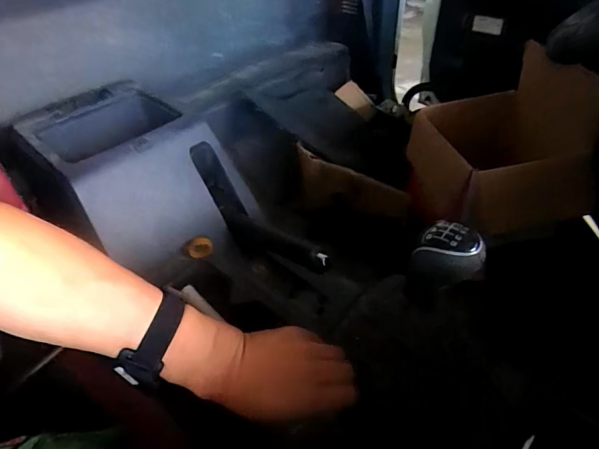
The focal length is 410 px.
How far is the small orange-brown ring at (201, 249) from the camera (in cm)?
57.5
